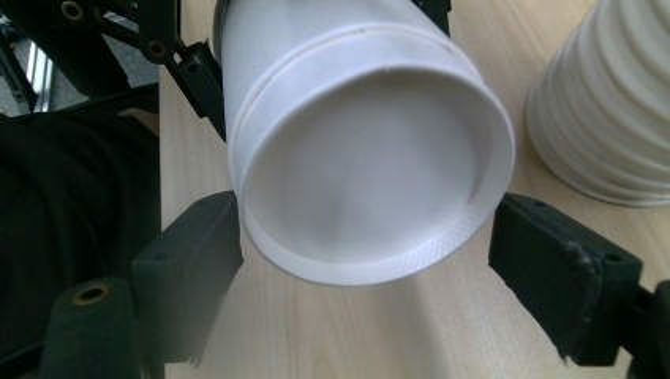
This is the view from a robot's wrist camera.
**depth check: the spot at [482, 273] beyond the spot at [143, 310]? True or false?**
True

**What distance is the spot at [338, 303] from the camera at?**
15.9 cm

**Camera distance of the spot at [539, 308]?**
7.9 cm

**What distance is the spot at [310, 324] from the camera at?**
15.7 cm

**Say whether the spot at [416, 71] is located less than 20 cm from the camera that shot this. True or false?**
True

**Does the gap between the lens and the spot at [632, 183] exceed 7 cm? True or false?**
True

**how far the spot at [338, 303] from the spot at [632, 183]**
13.6 cm

